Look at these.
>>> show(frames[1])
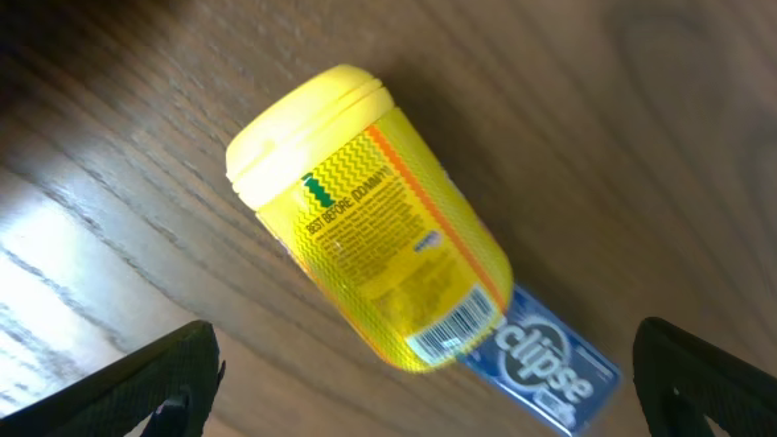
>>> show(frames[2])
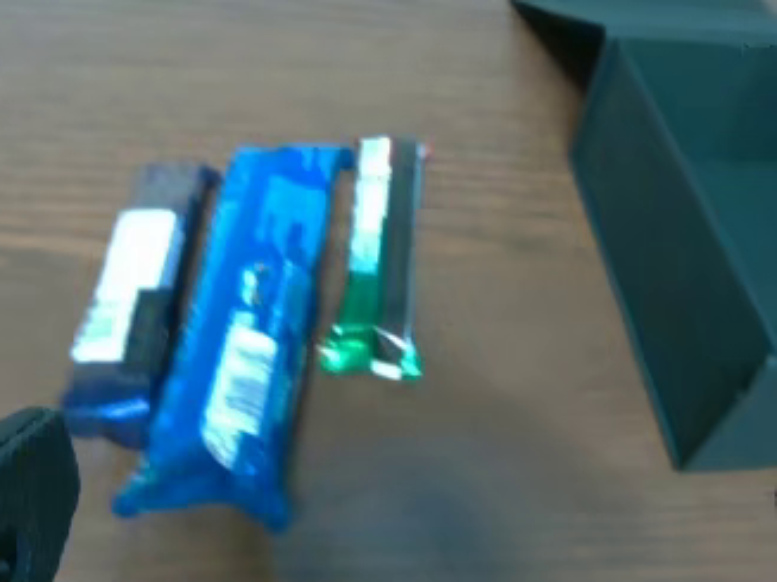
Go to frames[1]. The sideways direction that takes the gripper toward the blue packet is right.
